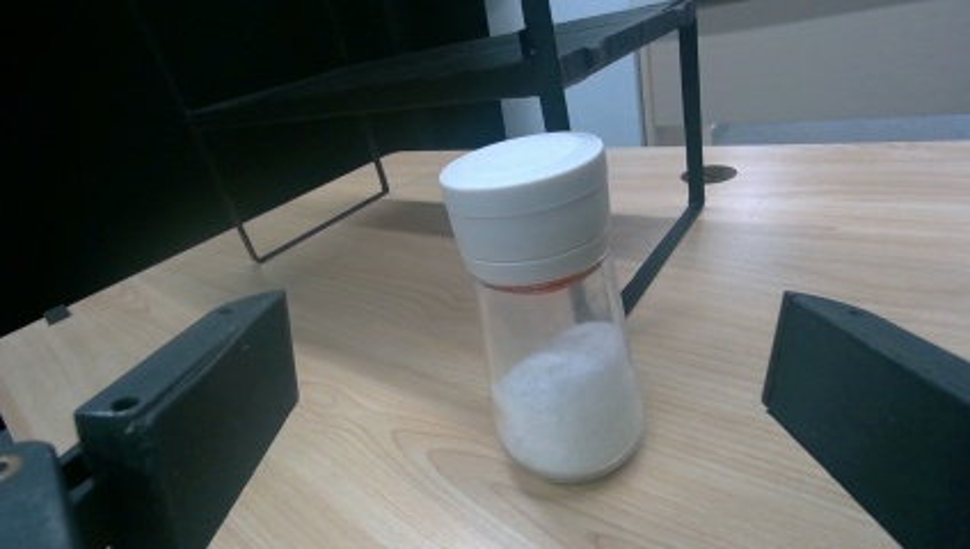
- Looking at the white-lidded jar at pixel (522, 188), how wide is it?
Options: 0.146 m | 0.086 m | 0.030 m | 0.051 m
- 0.051 m
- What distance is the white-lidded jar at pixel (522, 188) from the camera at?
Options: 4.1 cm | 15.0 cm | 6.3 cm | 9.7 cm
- 15.0 cm
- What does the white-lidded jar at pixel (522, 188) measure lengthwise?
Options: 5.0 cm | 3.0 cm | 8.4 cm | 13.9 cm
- 13.9 cm
